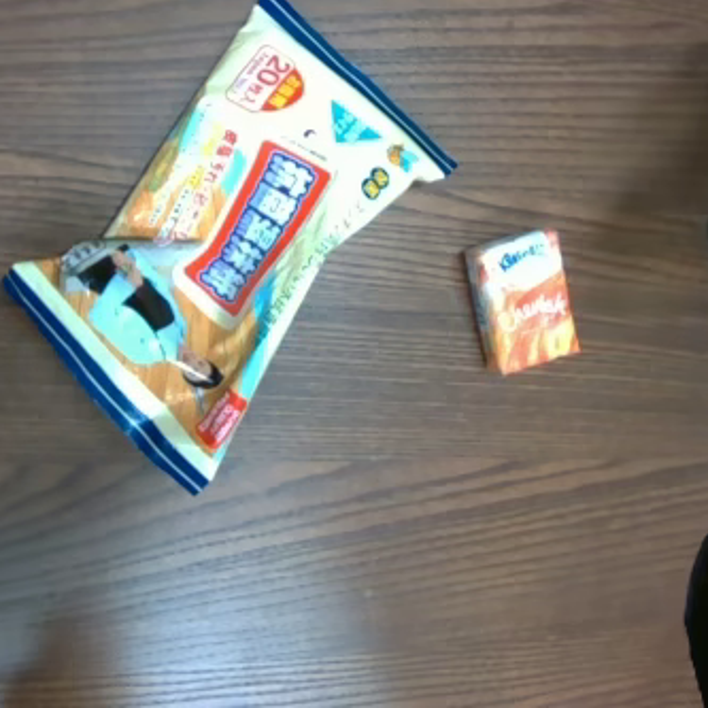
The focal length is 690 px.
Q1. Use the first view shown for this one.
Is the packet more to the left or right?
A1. right

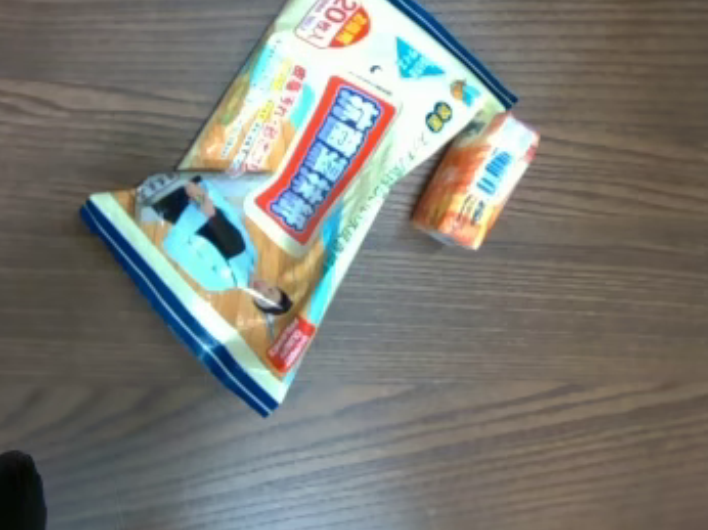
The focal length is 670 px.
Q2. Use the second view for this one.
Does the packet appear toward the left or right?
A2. left

